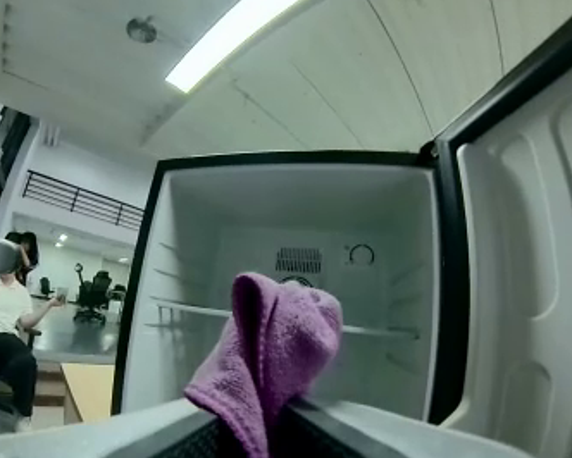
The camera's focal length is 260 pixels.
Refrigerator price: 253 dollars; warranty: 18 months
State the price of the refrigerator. 253 dollars
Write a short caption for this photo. Gripper holding a cloth at an open fridge
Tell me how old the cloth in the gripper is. I can't tell the cloth's age from a photo.
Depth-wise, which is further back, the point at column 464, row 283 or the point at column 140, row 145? the point at column 140, row 145
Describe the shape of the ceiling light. The ceiling light is a long, straight-sided strip.
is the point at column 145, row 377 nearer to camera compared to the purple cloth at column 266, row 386 no
